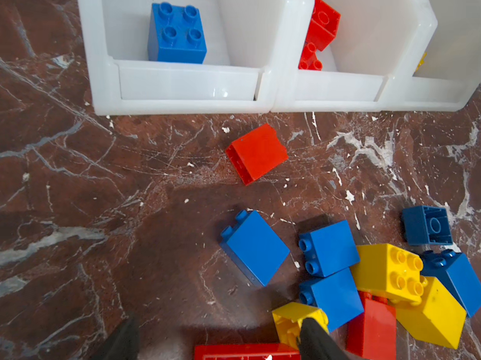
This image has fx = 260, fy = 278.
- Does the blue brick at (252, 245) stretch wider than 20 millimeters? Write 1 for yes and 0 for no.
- 1
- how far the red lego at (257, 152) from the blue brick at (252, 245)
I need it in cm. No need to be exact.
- Close to 6 centimeters.
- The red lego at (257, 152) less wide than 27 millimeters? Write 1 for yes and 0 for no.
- 0
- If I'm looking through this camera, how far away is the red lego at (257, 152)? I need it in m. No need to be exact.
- Roughly 0.20 meters.
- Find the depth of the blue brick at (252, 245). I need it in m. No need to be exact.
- That's 0.18 meters.
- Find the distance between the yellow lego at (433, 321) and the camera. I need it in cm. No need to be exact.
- About 19 centimeters.
